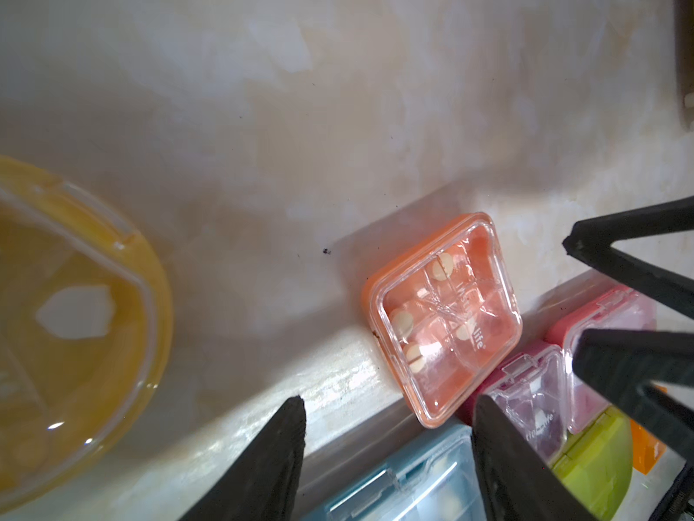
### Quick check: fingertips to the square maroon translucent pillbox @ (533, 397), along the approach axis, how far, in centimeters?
4.6 cm

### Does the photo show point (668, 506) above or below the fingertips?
below

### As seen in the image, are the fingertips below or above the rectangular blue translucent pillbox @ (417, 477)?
above

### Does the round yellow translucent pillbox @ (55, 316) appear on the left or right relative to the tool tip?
left

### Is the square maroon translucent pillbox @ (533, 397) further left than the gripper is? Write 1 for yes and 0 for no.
0

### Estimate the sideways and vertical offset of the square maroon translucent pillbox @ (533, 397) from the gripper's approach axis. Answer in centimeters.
8.2 cm right, 5.0 cm down

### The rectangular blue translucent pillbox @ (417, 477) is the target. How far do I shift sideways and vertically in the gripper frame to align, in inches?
0.6 in right, 1.7 in down

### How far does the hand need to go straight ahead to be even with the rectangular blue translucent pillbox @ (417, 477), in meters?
0.006 m

